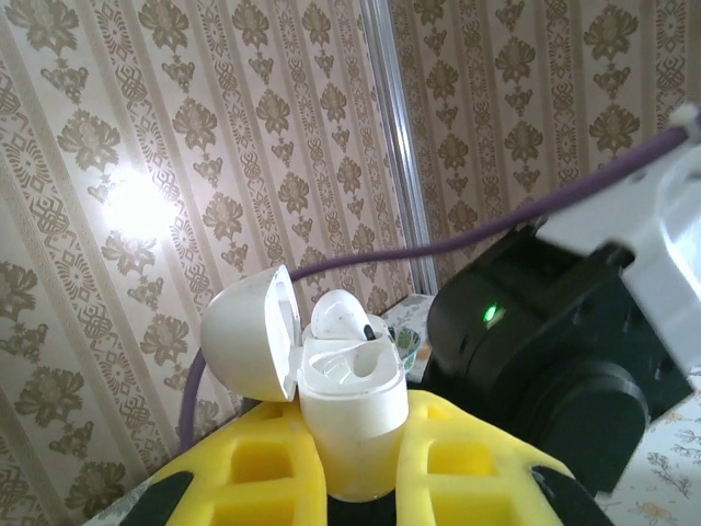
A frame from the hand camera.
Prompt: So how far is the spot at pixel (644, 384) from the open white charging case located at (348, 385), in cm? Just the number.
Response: 11.9

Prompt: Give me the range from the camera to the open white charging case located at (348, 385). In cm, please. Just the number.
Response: 7.3

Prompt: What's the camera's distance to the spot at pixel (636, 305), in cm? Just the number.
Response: 13.1

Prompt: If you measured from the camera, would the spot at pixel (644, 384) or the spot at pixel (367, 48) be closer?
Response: spot at pixel (644, 384)

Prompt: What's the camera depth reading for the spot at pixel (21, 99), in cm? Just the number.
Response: 46.5

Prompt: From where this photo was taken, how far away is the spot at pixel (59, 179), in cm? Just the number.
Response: 49.4

